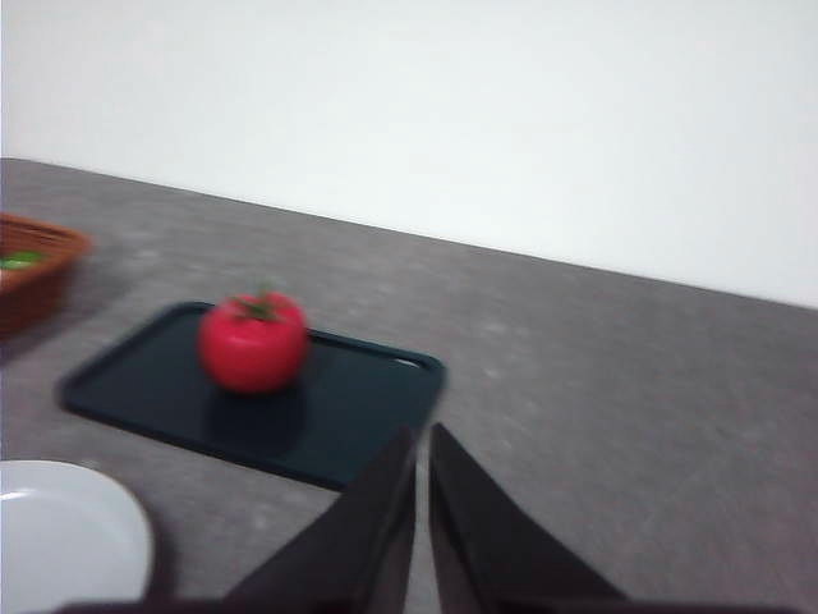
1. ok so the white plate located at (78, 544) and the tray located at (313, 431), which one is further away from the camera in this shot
the tray
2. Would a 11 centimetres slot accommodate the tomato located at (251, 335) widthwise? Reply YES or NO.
YES
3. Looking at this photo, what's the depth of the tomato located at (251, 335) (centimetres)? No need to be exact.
41 centimetres
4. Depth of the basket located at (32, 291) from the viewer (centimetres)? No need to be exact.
49 centimetres
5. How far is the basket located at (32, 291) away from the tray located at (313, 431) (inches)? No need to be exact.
11 inches
